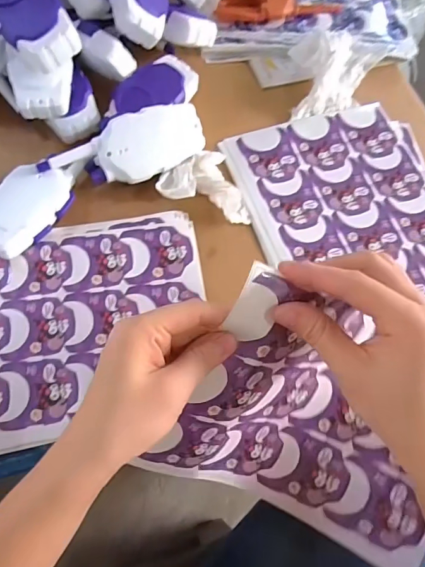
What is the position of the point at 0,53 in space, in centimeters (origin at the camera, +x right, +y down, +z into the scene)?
(-22.8, -24.7, 43.1)

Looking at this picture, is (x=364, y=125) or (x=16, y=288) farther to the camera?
(x=364, y=125)

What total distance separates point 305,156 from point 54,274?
0.995 ft

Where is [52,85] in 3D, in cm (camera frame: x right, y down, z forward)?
(-16.0, -19.6, 40.2)

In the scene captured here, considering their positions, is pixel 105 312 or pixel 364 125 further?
pixel 364 125

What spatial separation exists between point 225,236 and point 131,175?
11.4 centimetres

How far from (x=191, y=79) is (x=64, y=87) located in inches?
5.73

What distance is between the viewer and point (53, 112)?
415mm

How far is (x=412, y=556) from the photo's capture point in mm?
330

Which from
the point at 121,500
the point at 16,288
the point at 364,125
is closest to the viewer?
the point at 16,288

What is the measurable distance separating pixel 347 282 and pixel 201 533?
55.7 cm

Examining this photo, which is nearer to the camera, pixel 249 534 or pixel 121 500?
pixel 249 534

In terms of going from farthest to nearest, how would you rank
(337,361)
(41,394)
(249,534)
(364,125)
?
(364,125) > (249,534) > (41,394) > (337,361)

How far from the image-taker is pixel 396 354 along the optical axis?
0.750 feet

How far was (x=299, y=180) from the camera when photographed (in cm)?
46.7

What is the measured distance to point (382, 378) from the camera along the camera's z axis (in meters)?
0.235

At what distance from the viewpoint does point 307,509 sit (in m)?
0.356

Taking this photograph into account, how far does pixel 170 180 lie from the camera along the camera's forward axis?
43.1 cm

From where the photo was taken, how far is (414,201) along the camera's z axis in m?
0.473

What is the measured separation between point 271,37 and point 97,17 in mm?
216

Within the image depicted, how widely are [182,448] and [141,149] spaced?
28.6 centimetres

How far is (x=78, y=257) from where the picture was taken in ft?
1.309

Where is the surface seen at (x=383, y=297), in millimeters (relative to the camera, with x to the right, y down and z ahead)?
(89, 8, 229)
